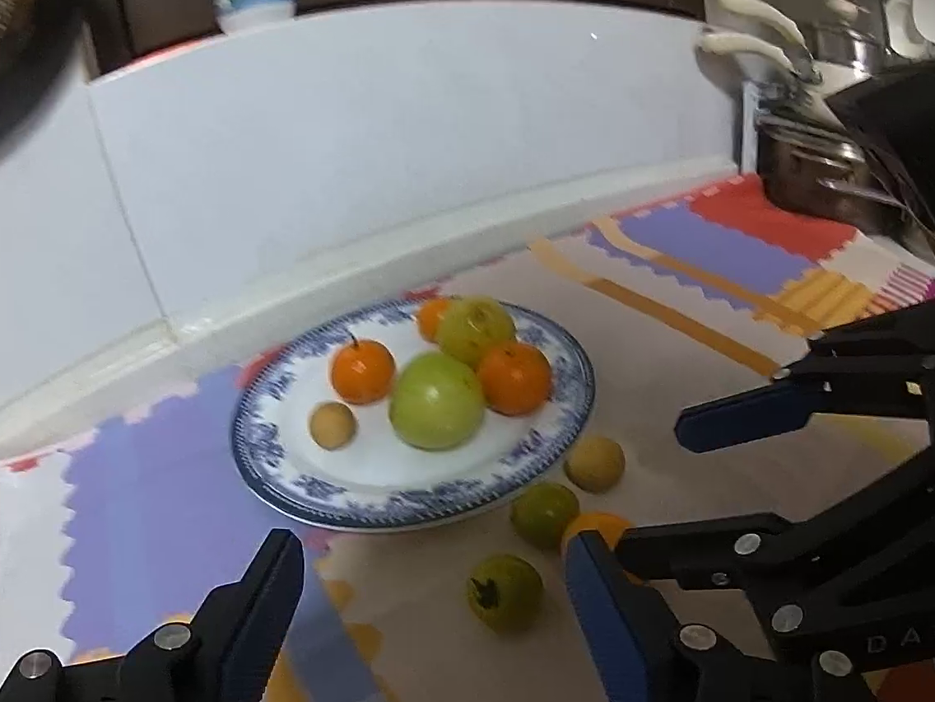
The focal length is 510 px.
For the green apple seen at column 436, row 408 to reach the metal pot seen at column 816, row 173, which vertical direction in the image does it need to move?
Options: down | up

up

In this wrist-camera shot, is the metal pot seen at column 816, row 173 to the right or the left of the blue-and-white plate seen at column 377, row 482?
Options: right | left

right

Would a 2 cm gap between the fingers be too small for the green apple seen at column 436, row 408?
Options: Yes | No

Yes

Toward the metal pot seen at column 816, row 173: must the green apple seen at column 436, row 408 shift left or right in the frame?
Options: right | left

right

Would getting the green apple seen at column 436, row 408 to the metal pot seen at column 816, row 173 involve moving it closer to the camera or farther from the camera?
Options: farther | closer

farther

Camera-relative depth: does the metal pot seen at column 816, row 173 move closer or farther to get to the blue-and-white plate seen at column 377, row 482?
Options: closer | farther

closer

